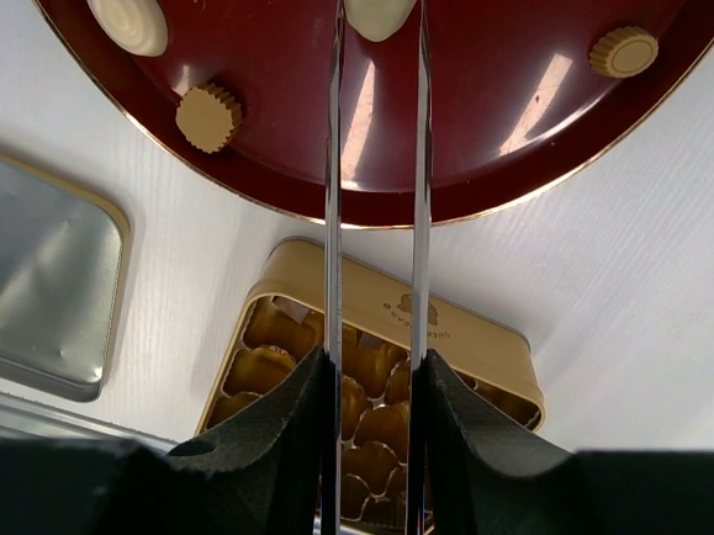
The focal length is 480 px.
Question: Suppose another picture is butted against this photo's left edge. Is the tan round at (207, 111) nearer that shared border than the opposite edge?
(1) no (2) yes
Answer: 2

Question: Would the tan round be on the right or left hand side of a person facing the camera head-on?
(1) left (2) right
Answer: 2

